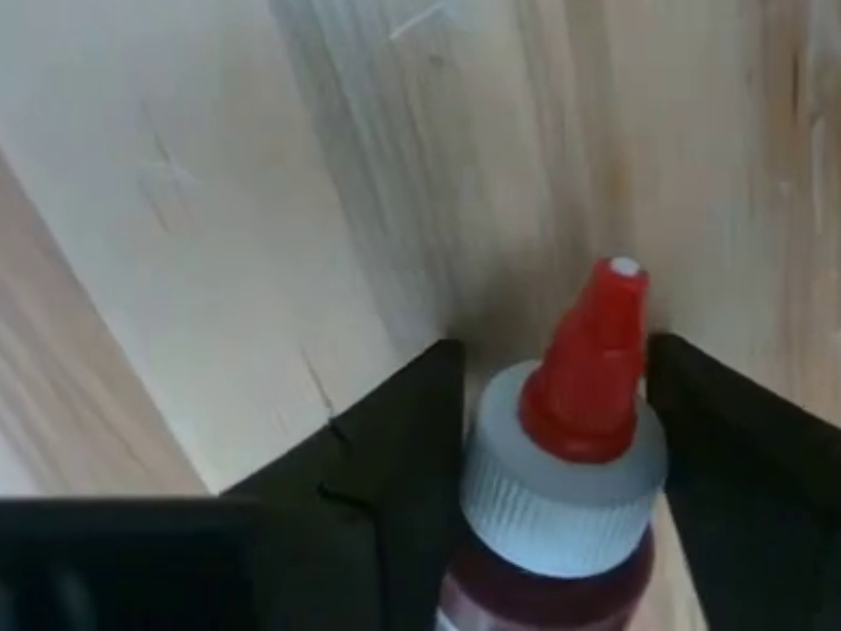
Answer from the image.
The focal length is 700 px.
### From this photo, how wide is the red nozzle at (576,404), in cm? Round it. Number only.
1

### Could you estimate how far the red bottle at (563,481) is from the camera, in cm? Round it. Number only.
9

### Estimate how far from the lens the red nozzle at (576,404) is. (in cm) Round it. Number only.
9

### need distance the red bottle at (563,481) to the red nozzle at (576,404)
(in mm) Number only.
10

